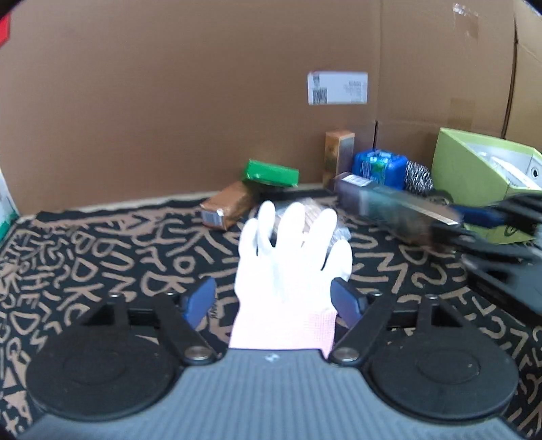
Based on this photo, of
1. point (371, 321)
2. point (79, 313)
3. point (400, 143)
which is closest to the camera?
point (371, 321)

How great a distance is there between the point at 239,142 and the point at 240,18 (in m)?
0.157

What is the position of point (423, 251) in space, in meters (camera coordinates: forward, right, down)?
(0.230, 0.157, 0.033)

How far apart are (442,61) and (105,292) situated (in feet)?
1.672

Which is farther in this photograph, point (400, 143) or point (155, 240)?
point (400, 143)

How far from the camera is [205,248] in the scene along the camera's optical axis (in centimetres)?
24.5

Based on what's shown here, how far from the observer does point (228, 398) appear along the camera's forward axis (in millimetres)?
45

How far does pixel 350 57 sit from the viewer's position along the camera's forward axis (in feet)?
0.826

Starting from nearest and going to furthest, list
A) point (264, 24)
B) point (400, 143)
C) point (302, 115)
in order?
point (264, 24), point (302, 115), point (400, 143)

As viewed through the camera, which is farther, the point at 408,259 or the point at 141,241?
the point at 141,241

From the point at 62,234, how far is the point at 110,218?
8.1cm

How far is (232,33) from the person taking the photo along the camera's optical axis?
22.2 cm

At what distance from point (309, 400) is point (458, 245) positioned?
0.573 ft

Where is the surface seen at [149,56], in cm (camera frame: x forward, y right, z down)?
(22.1, -14.3, -19.0)

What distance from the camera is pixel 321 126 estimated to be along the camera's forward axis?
30.5 centimetres

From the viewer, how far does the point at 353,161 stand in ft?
1.036

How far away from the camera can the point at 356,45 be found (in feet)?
0.793

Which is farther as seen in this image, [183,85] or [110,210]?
[110,210]

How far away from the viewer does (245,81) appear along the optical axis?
0.261m

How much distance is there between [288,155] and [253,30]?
16.8 centimetres

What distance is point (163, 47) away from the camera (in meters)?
0.218

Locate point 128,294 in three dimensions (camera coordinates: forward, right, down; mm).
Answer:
(194, -131, 67)

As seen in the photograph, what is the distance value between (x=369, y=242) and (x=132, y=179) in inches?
12.30
